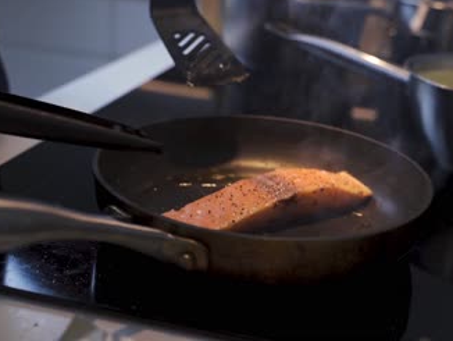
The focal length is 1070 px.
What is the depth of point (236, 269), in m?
0.647
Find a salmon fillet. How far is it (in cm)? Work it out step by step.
Pixel: (275, 199)
Edge pixels: (167, 216), (364, 185)
Size in pixels = √((364 - 167)² + (216 - 185)²) = 199 px
True size ≈ 14.0 cm
Depth = focal length × true size / size in pixels = 1070 × 14.0 / 199 = 75.3 cm
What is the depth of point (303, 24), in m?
1.101
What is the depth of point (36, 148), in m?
0.856
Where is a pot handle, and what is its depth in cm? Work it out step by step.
Pixel: (341, 52)
Edge pixels: (266, 24), (410, 75)
Size in pixels = √((410 - 266)² + (75 - 24)²) = 153 px
True size ≈ 13.5 cm
Depth = focal length × true size / size in pixels = 1070 × 13.5 / 153 = 94.4 cm
